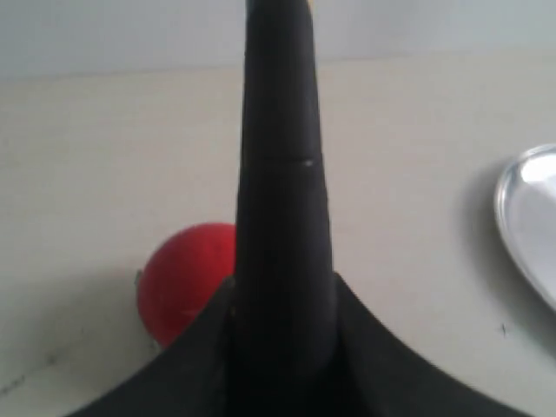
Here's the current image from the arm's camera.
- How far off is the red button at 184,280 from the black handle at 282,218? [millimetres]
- 163 mm
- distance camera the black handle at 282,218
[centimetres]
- 9 cm
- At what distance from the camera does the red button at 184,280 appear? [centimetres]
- 23 cm
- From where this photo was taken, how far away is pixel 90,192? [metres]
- 0.36 m
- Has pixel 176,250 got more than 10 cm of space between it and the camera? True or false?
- True
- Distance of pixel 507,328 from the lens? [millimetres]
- 300 mm
